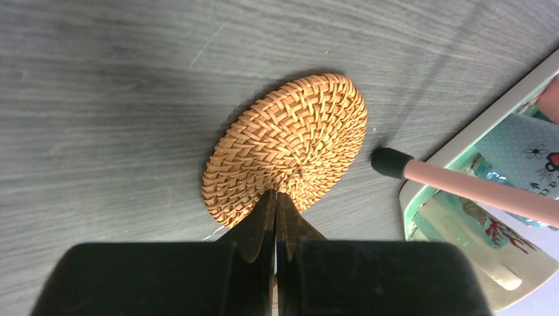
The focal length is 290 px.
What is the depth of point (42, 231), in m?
0.098
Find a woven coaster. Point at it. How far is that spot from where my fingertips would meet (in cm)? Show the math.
Where the fingertips would meet: pixel (273, 193), depth ≈ 14.9 cm
Woven coaster: pixel (288, 148), depth ≈ 12.9 cm
Forward = object depth − fingertip depth = 12.9 − 14.9 = -2.0 cm
Right of the fingertips ≈ 0.7 cm
Down from the fingertips ≈ -2.3 cm
Straight-line distance = √(forward² + right² + down²) = √((-2.0)² + 0.7² + (-2.3)²) = 3.1 cm
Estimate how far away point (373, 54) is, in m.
0.133
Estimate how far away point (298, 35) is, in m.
0.103
